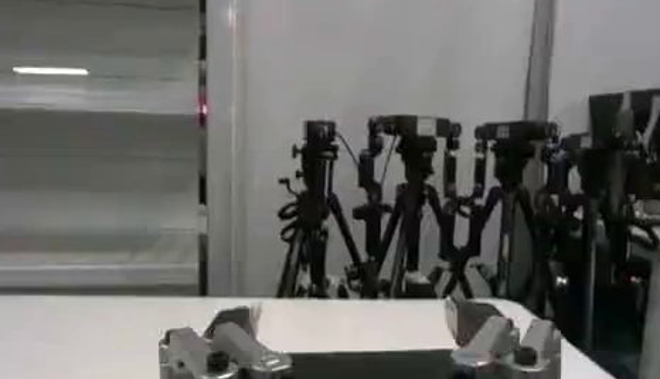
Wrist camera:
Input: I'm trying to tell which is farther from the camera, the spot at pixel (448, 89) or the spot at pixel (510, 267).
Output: the spot at pixel (448, 89)
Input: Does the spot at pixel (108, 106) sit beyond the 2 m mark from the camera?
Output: no
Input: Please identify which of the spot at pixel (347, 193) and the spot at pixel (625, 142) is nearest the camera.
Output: the spot at pixel (625, 142)
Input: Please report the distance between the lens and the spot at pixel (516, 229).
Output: 1.26 m
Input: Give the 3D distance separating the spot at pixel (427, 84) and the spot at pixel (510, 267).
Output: 0.76 m
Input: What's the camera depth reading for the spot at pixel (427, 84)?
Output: 1.67 m
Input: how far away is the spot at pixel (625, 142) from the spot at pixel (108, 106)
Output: 1.25 m
